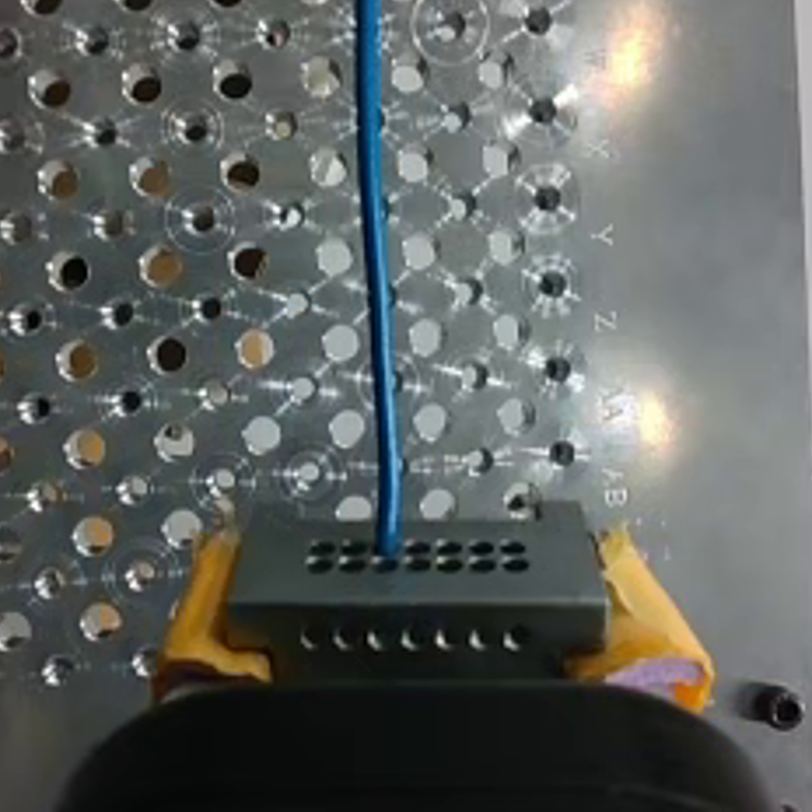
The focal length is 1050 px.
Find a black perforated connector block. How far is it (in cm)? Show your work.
Location: (484, 607)
Opposite edges: (232, 591), (603, 591)
Span in the image = 603 - 232 = 371 px
True span ≈ 4.0 cm
Depth = focal length * true span / span in the image = 1050 * 4.0 / 371 = 11.3 cm
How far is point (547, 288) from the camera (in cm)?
24.9
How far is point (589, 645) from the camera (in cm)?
11.2
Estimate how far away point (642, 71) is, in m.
0.248
